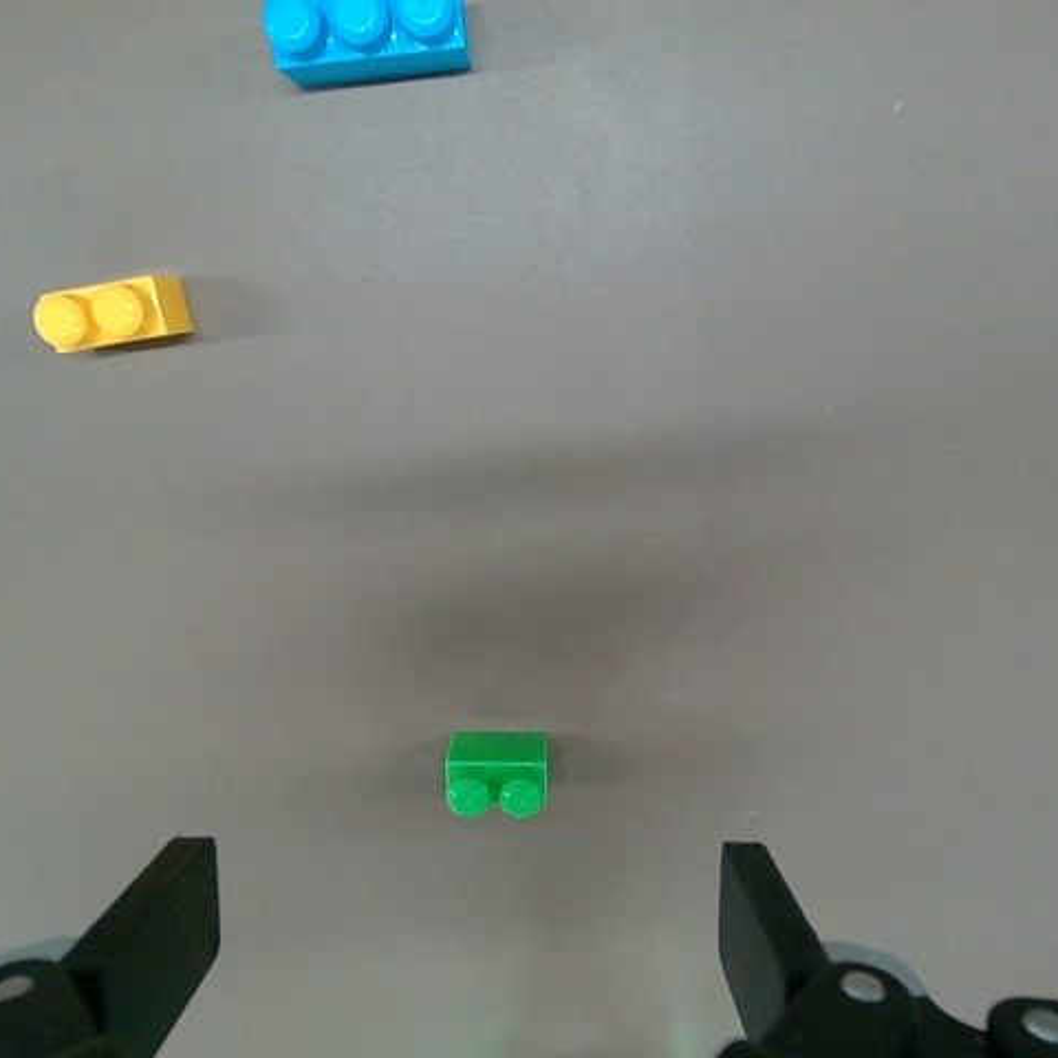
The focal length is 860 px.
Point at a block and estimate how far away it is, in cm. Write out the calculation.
Pixel: (327, 42)
Edges: (272, 44), (468, 44)
Apparent size = 468 - 272 = 196 px
True size ≈ 9.3 cm
Depth = focal length · true size / apparent size = 860 · 9.3 / 196 = 40.8 cm
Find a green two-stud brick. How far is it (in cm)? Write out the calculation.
Pixel: (492, 765)
Edges: (446, 774), (547, 774)
Apparent size = 547 - 446 = 101 px
True size ≈ 6.2 cm
Depth = focal length · true size / apparent size = 860 · 6.2 / 101 = 52.8 cm
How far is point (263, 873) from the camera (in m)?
0.593
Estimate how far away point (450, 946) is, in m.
0.611
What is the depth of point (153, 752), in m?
0.564
